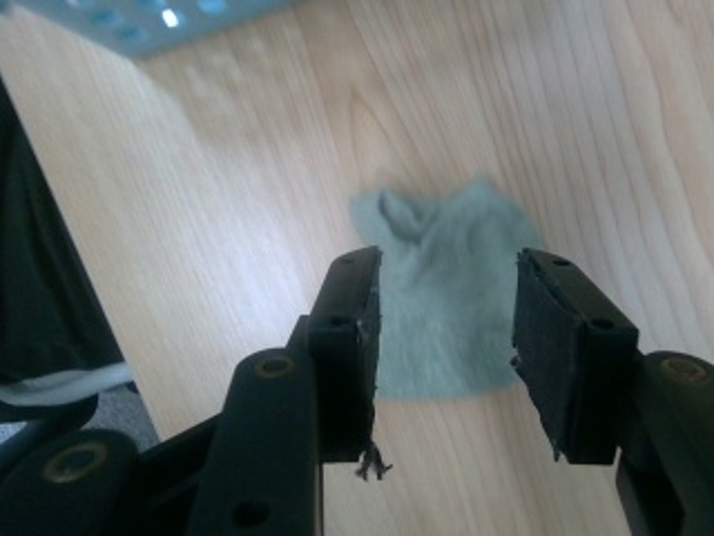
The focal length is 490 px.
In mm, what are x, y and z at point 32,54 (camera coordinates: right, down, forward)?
(-124, -82, 197)

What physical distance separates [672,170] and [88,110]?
232 mm

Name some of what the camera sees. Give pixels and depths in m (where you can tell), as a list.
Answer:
- basket [155,21]
- green sock [442,302]: 0.194 m

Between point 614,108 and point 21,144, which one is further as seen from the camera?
point 21,144

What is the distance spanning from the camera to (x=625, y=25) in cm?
17.9

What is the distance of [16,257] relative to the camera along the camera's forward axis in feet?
0.846

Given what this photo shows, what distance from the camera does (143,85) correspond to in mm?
195

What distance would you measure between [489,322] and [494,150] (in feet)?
0.226

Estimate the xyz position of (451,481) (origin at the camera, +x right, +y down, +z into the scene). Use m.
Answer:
(0.041, 0.091, 0.203)

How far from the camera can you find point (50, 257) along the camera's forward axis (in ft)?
0.840

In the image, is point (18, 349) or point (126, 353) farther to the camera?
point (18, 349)

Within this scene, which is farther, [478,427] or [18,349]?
[18,349]

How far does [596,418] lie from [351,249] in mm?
134

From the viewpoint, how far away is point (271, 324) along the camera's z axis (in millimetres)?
202

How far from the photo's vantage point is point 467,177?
189 mm

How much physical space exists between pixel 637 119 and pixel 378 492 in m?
0.186

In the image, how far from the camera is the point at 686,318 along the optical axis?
0.188m

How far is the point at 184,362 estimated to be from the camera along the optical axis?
0.206 m
